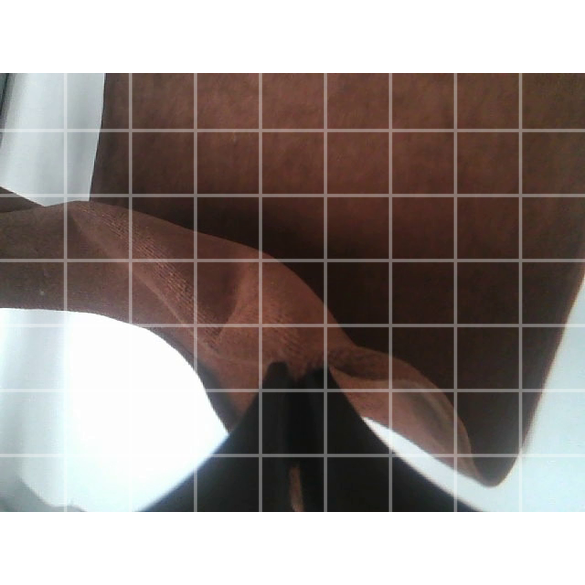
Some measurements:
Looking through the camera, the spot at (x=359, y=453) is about 7.9 centimeters away.
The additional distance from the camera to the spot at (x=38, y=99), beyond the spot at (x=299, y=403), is 26.2 centimeters.
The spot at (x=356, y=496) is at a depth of 6.7 centimeters.
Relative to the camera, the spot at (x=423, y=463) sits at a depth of 23.5 centimeters.
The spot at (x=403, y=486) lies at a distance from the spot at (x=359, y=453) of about 1.1 centimeters.
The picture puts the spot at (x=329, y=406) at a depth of 9.4 centimeters.
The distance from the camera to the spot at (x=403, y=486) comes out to 6.9 centimeters.
